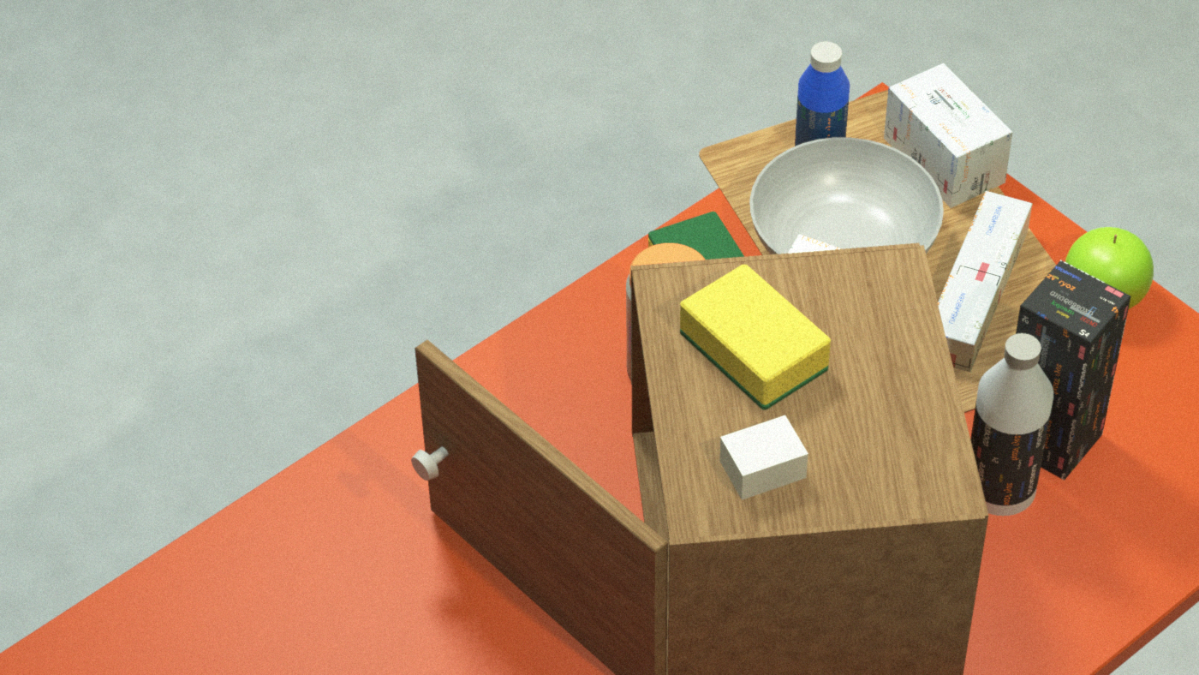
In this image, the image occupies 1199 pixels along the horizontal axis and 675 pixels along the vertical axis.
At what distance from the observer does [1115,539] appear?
237.8 cm

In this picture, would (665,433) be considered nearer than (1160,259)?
Yes

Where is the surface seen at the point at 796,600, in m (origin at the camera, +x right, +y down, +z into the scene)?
(0.160, 0.214, 2.169)

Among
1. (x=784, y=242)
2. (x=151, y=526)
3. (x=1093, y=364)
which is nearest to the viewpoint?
(x=1093, y=364)

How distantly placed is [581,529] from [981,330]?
519 millimetres

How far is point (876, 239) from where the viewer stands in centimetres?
261.3

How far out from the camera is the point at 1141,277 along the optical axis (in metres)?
2.503

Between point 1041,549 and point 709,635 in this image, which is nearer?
point 709,635

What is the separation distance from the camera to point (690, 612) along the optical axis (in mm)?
2167

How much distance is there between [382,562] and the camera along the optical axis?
2372mm

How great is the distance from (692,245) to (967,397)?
307mm

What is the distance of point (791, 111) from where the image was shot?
408.2 cm

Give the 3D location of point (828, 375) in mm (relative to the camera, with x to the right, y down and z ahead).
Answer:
(190, 32, 2207)

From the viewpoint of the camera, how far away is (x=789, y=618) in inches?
86.08

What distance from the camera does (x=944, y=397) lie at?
7.186ft

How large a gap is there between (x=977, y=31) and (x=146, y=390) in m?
1.427

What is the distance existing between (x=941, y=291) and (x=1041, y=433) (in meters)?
0.285
